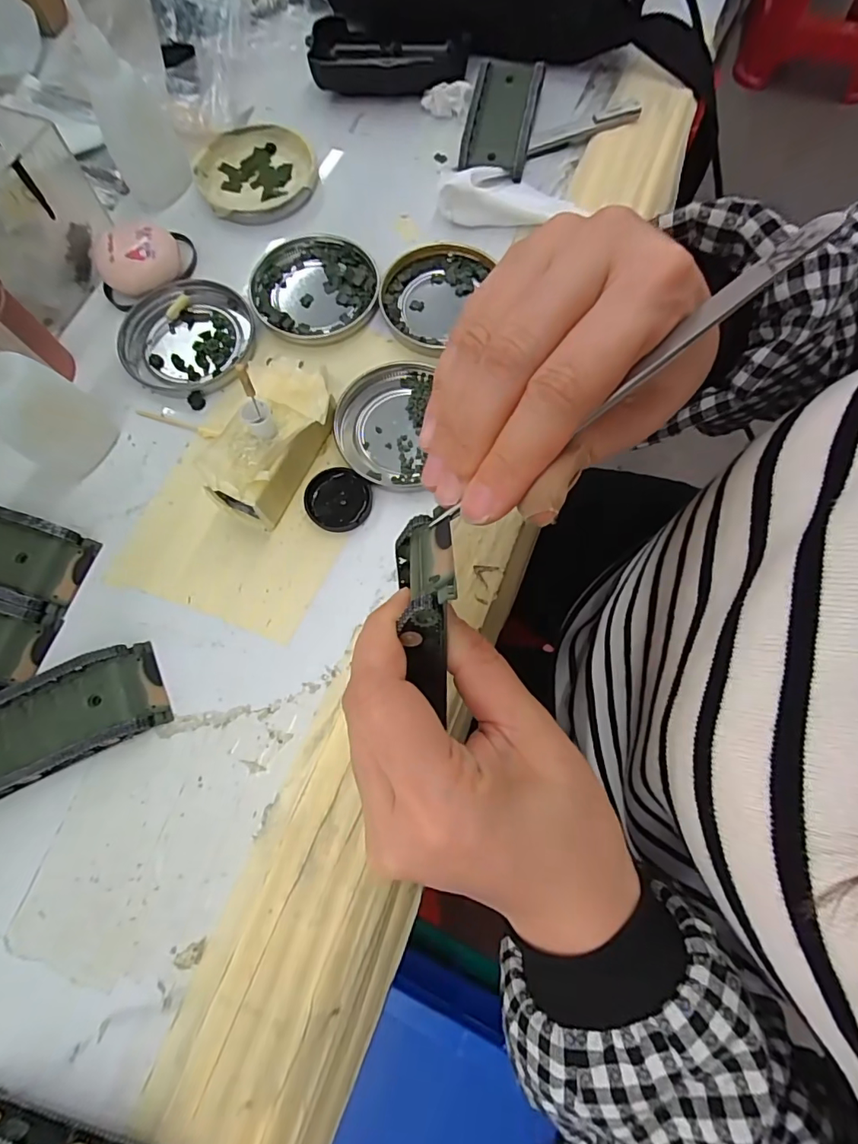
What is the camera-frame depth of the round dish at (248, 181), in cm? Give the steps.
Edge pixels: (193, 175), (319, 175)
Physical size across the line of sight ≈ 8.6 cm
Size in the image = 319 − 193 = 126 px
Focal length ≈ 500 px
Depth = focal length × physical size / size in the image = 500 × 8.6 / 126 = 34.1 cm
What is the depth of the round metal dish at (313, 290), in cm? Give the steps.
Edge pixels: (248, 290), (378, 290)
Physical size across the line of sight ≈ 8.2 cm
Size in the image = 378 − 248 = 130 px
Depth = focal length × physical size / size in the image = 500 × 8.2 / 130 = 31.5 cm
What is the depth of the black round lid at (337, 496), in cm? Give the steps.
Edge pixels: (303, 499), (372, 499)
Physical size across the line of sight ≈ 3.8 cm
Size in the image = 372 − 303 = 69 px
Depth = focal length × physical size / size in the image = 500 × 3.8 / 69 = 27.5 cm
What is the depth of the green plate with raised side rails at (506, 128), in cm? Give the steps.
Edge pixels: (538, 62), (512, 180)
Physical size across the line of sight ≈ 8.3 cm
Size in the image = √((538 − 512)² + (180 − 62)²) = 121 px
Depth = focal length × physical size / size in the image = 500 × 8.3 / 121 = 34.3 cm
